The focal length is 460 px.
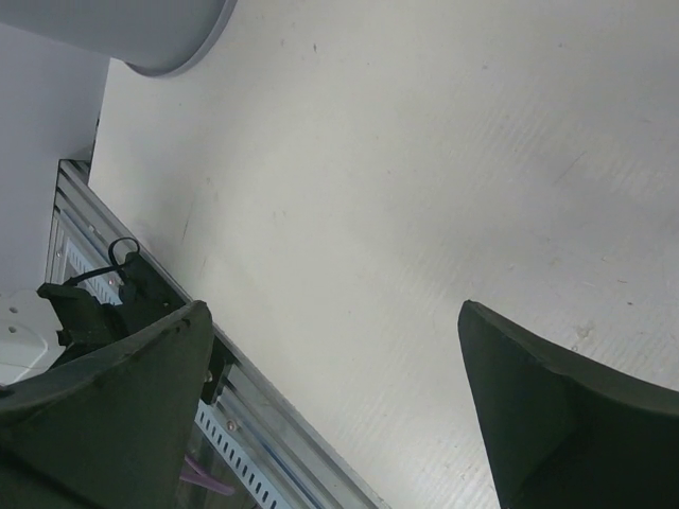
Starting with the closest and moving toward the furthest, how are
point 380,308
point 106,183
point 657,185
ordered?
point 657,185
point 380,308
point 106,183

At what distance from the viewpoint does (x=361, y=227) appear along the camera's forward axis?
1.109 feet

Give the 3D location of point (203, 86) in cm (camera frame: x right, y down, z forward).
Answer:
(-12.8, -15.8, 43.0)

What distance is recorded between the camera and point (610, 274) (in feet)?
0.801

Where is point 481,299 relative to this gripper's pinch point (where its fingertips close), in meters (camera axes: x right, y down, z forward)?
(0.091, 0.009, 0.140)

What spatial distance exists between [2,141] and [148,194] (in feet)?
0.770

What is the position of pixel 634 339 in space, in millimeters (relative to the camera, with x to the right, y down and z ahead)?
(157, 45, 241)

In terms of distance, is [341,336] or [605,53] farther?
[341,336]

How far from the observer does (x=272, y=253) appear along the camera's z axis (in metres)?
0.398

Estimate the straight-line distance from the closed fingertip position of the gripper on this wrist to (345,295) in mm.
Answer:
206

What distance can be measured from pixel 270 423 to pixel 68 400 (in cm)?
37.8

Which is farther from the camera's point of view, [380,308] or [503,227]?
[380,308]

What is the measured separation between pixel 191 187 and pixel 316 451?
0.277 metres

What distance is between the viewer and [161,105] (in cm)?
47.2

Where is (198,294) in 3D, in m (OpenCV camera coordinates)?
(-0.144, 0.041, 0.469)

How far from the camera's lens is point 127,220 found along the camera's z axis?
0.540 m

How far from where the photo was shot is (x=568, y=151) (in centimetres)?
25.0

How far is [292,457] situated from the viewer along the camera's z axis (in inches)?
16.15

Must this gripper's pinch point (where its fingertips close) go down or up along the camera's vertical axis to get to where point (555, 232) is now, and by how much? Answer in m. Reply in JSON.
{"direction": "up", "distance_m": 0.031}

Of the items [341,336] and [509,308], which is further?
[341,336]

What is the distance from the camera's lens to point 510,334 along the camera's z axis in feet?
0.361

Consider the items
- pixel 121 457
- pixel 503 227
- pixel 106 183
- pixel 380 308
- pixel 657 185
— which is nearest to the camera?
pixel 121 457

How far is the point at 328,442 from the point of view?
15.03 inches

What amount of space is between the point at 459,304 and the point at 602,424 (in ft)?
0.757

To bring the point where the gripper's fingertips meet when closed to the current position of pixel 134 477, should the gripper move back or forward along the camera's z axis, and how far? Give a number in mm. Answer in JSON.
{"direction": "back", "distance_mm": 56}

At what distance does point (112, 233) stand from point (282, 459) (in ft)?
1.129

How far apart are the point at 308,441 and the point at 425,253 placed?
0.203 metres
